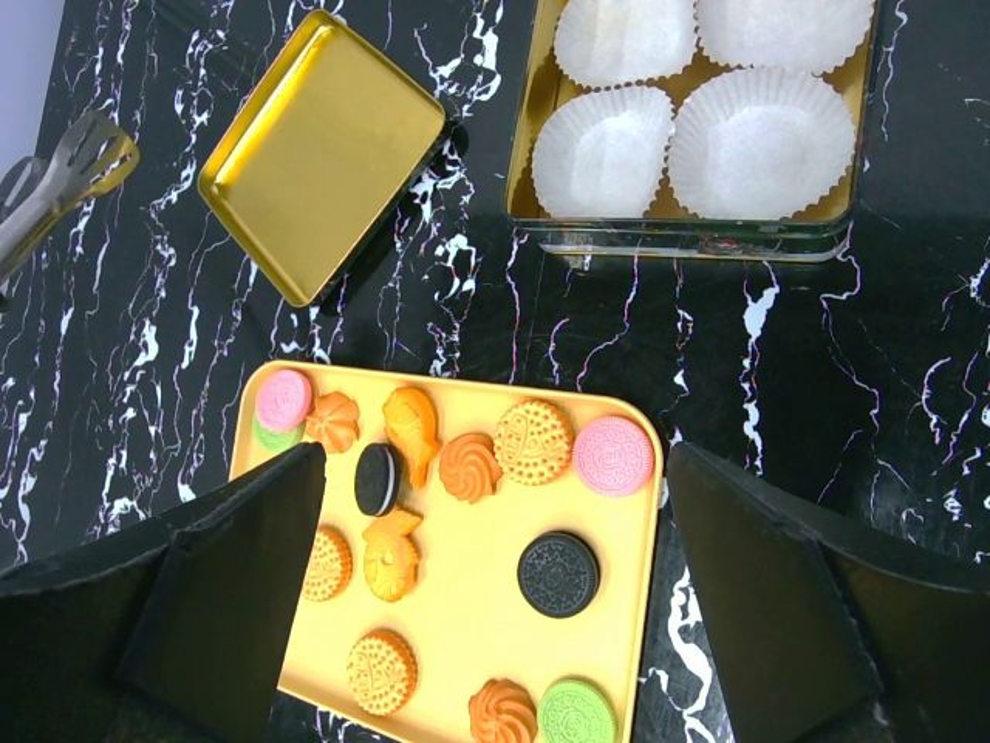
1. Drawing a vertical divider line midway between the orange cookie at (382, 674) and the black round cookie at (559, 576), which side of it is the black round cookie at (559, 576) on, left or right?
Right
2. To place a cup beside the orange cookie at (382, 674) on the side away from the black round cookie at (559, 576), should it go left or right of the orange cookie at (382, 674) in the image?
Left
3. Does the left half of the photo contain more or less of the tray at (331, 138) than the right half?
More
